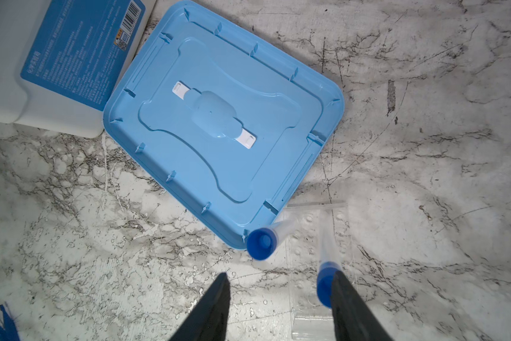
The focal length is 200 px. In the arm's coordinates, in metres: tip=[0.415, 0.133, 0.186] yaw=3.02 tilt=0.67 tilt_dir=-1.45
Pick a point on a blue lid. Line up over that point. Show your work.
Blue lid: at (224, 116)
Where the gripper would land: (299, 236)
Offset right in the picture ≈ -0.107 m
Offset up in the picture ≈ 0.160 m
Picture right, in the arm's axes = (cos(yaw), sin(yaw)) = (cos(3.02), sin(3.02)) = (-0.993, 0.121)
Picture up, in the arm's axes = (-sin(yaw), cos(yaw)) = (-0.121, -0.993)
Move = offset right × picture right + offset up × picture up = -0.107 × (-0.993, 0.121) + 0.160 × (-0.121, -0.993) = (0.087, -0.172) m
Goal = tip + move = (0.415, 0.133) + (0.087, -0.172) = (0.502, -0.039) m
Distance to move = √(0.087² + (-0.172)²) = 0.193 m
Already lined up (within 0.02 m)? 0.193 ≥ 0.02, so no
